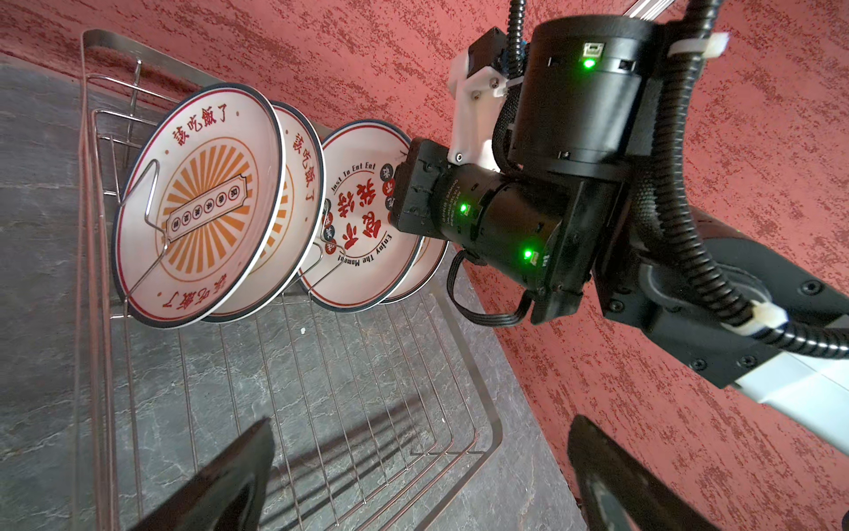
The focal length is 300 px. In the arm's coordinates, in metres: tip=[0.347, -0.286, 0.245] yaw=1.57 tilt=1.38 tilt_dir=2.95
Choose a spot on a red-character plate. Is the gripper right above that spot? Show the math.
Red-character plate: at (363, 221)
Going straight down, the gripper lands: below the image
Gap right in the image: about 0.016 m
Gap up in the image: about 0.242 m
Image right, in the arm's axes = (cos(yaw), sin(yaw)) = (cos(1.57), sin(1.57)) = (0.001, 1.000)
Image up, in the arm's axes = (-sin(yaw), cos(yaw)) = (-1.000, 0.001)
Move = gap right * image right + gap up * image up = 0.016 * (0.001, 1.000) + 0.242 * (-1.000, 0.001) = (-0.242, 0.016) m
Goal = tip + move = (0.347, -0.286) + (-0.242, 0.016) = (0.105, -0.270) m
Length of the move = sqrt((-0.242)^2 + 0.016^2) = 0.243 m
Lined up (within 0.02 m)? 0.243 >= 0.02, so no
